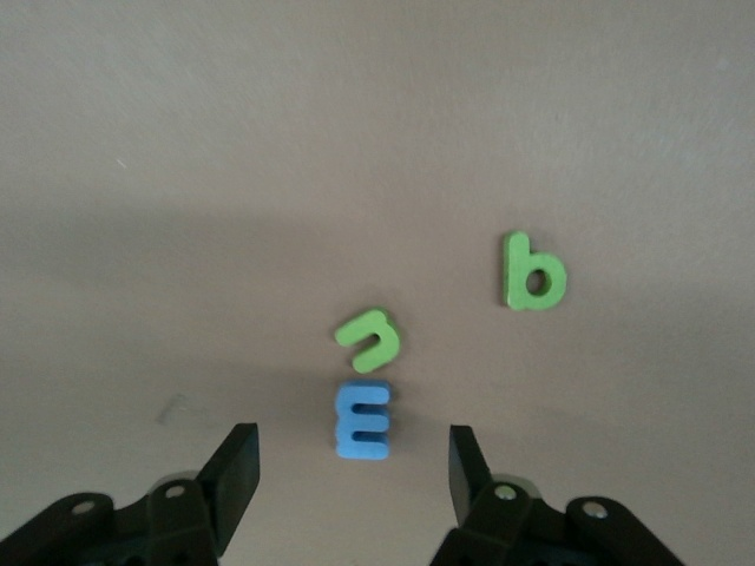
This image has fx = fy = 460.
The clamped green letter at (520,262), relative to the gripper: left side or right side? right
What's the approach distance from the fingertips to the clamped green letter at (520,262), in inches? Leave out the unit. 1.1
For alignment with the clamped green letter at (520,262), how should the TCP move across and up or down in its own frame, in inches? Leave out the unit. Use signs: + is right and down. [2.6, -2.8]
